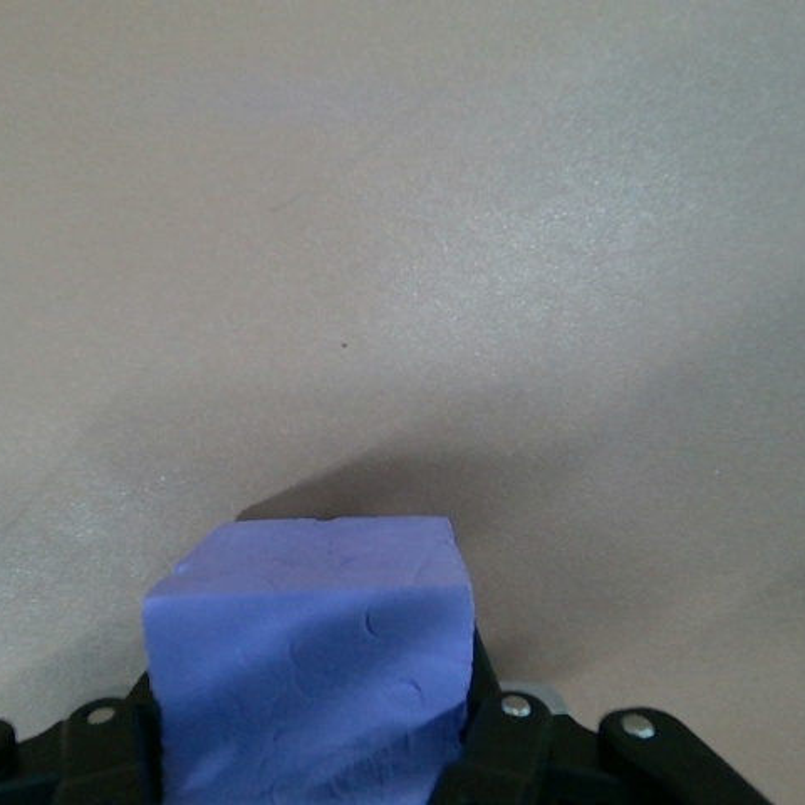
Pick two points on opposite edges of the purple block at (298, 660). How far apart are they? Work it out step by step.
Physical size: about 5.7 cm
Edge pixels: (150, 660), (470, 660)
Size in pixels = 470 - 150 = 320 px
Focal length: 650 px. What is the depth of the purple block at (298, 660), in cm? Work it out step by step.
Depth = focal length * physical size / size in pixels = 650 * 5.7 / 320 = 11.6 cm
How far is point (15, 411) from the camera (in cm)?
18.0
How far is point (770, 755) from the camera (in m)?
0.169
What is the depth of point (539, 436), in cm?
17.0
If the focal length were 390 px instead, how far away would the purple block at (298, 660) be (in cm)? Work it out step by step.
Depth = focal length * physical size / size in pixels = 390 * 5.7 / 320 = 6.9 cm
